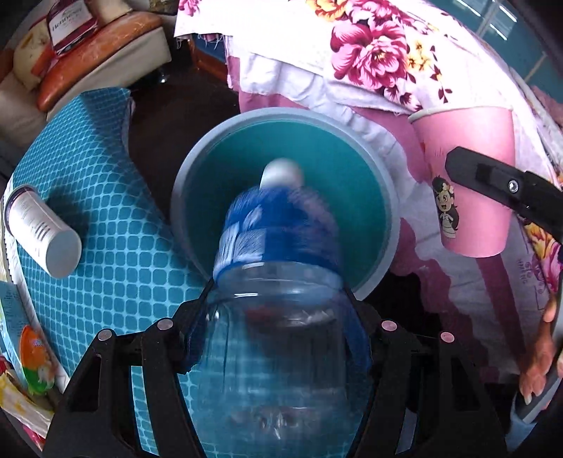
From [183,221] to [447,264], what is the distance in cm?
47.4

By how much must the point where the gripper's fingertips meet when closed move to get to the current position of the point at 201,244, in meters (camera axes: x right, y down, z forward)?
(-0.076, -0.020, 0.083)

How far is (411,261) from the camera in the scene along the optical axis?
16.00 inches

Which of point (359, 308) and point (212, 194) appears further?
point (212, 194)

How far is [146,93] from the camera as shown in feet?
2.701

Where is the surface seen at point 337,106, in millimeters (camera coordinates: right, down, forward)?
(96, -190, 285)

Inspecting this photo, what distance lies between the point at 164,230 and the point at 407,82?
30.3 cm

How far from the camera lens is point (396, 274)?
49.1cm

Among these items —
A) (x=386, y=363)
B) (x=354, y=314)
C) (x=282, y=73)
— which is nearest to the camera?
(x=386, y=363)

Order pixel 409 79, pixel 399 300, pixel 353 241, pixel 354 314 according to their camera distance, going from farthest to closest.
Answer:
pixel 399 300 > pixel 353 241 > pixel 409 79 > pixel 354 314

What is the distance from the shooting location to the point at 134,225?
0.431 feet

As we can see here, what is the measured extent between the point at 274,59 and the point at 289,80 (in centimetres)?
6.1

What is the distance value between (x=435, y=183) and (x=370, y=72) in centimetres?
18.9

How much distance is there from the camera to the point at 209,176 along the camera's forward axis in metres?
0.246

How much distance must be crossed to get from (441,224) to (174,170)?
32.57 inches

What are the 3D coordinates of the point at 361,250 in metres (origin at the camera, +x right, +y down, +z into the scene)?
(0.106, 0.026, 0.251)

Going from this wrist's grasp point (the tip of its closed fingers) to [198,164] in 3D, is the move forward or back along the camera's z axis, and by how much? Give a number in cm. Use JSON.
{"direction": "forward", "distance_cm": 8.9}

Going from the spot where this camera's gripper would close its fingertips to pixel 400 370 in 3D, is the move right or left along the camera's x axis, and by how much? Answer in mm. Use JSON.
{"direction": "right", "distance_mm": 40}

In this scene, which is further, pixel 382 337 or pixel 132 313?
pixel 132 313

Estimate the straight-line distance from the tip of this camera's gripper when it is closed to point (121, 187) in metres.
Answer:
0.144

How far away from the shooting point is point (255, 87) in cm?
36.4

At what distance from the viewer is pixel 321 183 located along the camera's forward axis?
32.7 centimetres

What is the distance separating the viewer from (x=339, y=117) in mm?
294

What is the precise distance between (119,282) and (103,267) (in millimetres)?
21

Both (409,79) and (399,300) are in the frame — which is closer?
(409,79)

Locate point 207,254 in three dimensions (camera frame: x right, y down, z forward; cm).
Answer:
(-6.9, 2.6, 21.0)

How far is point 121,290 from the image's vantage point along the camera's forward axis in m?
0.121
